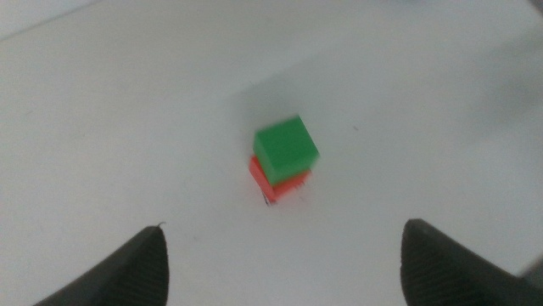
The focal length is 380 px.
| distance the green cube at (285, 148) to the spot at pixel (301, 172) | 2.2 inches |
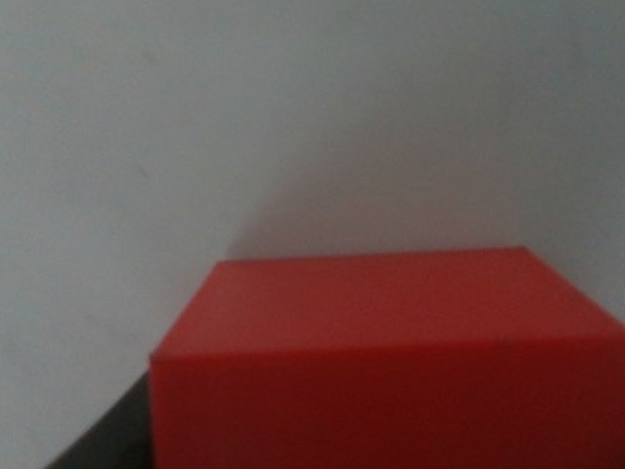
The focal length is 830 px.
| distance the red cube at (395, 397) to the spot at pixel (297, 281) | 1.4 inches |
